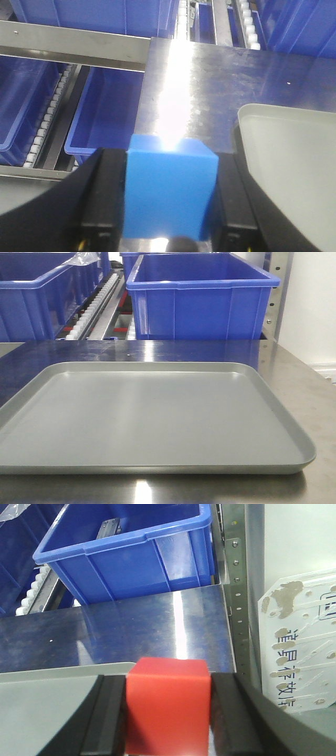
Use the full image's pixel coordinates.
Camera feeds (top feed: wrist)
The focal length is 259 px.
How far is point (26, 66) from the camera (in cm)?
110.2
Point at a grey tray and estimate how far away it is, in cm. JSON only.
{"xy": [294, 157], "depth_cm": 34.7}
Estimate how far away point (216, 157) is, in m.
0.095
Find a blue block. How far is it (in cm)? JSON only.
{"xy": [171, 189], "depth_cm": 9.6}
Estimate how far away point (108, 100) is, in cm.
107.9
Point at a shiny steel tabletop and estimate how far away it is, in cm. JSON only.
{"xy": [209, 84], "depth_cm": 43.2}
